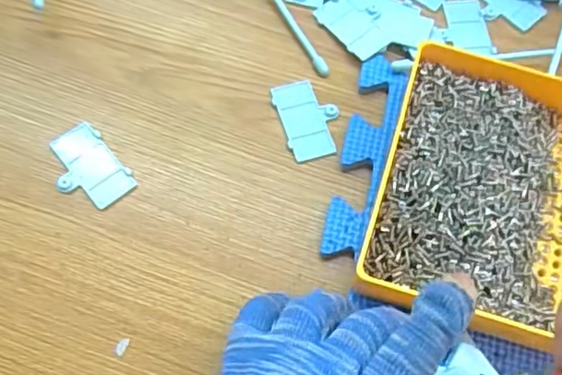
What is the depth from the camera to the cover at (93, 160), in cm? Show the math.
Opposite edges: (59, 136), (114, 203)
Physical size across the line of sight: about 5.1 cm
Size in the image = sqrt((114 - 59)^2 + (203 - 136)^2) = 87 px
Focal length: about 590 px
Depth = focal length * physical size / size in the image = 590 * 5.1 / 87 = 34.6 cm
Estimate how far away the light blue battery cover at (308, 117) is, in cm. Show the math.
Opposite edges: (295, 81), (322, 158)
Physical size across the line of sight: about 5.0 cm
Size in the image = sqrt((322 - 295)^2 + (158 - 81)^2) = 82 px
Depth = focal length * physical size / size in the image = 590 * 5.0 / 82 = 36.0 cm
